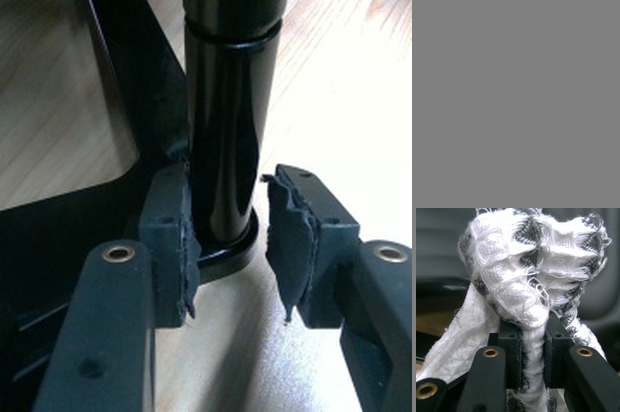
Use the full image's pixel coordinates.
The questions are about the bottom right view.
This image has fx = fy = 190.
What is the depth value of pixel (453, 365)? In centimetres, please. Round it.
9
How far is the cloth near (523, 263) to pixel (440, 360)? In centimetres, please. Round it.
6
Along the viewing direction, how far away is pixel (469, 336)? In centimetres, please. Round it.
10
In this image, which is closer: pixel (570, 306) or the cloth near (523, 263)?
cloth near (523, 263)
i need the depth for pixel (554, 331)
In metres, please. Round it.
0.08
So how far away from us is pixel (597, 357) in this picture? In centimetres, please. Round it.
7
